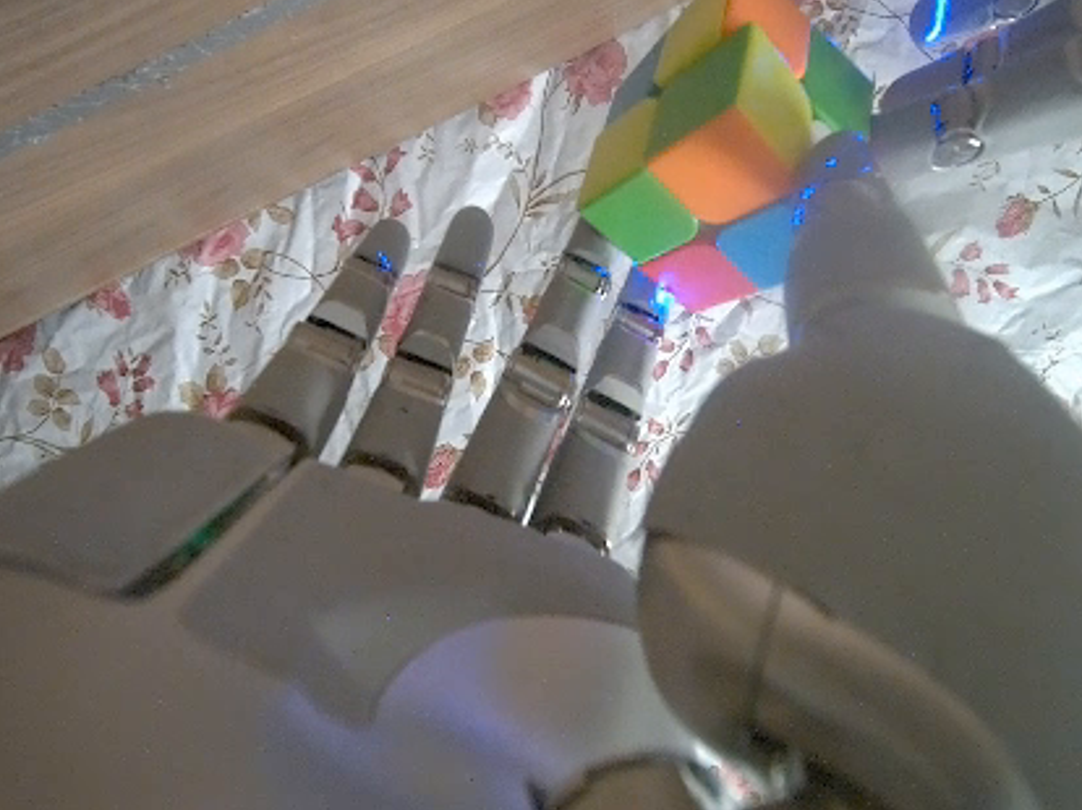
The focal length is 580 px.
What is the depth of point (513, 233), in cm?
54.3
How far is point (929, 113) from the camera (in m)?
0.142
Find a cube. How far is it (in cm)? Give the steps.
Pixel: (730, 134)
Endpoints: (685, 72), (778, 195)
Span in pixels = sqrt((778 - 685)^2 + (195 - 72)^2) = 154 px
Physical span ≈ 3.2 cm
Distance from the camera = focal length * physical span / span in pixels = 580 * 3.2 / 154 = 12.1 cm
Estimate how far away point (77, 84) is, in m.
0.246
